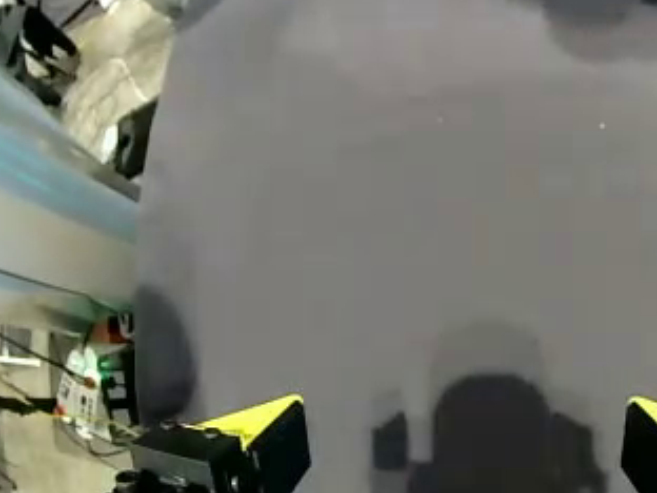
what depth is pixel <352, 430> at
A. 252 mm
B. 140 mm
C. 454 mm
A. 252 mm
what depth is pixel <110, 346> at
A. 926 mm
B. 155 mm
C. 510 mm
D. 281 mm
A. 926 mm
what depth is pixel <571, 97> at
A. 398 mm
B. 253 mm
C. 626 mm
B. 253 mm
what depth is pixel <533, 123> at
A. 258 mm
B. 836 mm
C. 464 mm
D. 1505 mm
A. 258 mm
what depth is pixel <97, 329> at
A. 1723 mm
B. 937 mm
B. 937 mm
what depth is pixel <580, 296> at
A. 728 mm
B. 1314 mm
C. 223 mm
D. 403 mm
C. 223 mm
